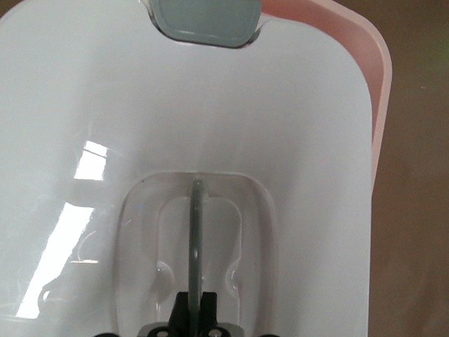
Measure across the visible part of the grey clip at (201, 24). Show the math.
Physical span ~ 5.9 cm
Endpoints: (153, 24), (257, 24)
Span in pixels = 257 - 153 = 104 px
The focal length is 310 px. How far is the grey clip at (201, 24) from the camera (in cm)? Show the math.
Depth = focal length * physical span / span in pixels = 310 * 5.9 / 104 = 17.6 cm
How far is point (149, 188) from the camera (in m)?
0.19
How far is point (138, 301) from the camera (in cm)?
19.4
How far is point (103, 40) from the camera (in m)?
0.17
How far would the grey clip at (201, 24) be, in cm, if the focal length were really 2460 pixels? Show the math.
Depth = focal length * physical span / span in pixels = 2460 * 5.9 / 104 = 139.6 cm
